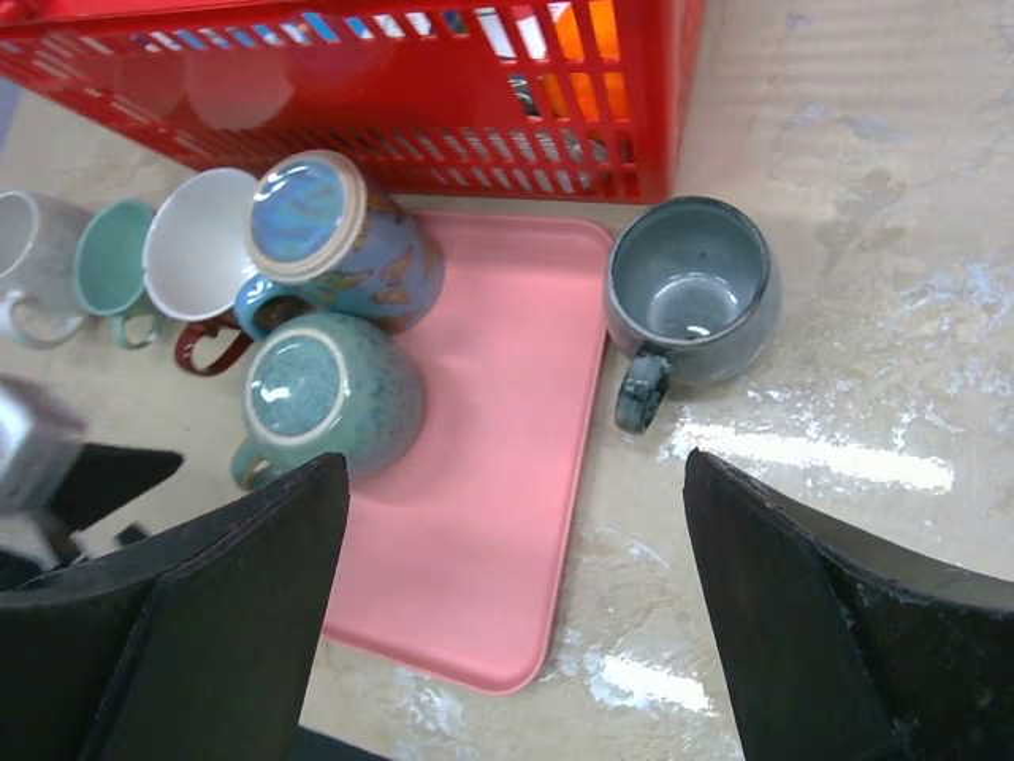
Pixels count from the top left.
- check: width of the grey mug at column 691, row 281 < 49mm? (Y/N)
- N
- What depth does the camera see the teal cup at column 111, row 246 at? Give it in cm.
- 50.1cm
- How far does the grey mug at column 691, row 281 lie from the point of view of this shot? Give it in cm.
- 38.4cm
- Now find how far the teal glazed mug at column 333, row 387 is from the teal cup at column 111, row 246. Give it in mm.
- 289mm
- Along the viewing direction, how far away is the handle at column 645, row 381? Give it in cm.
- 31.6cm
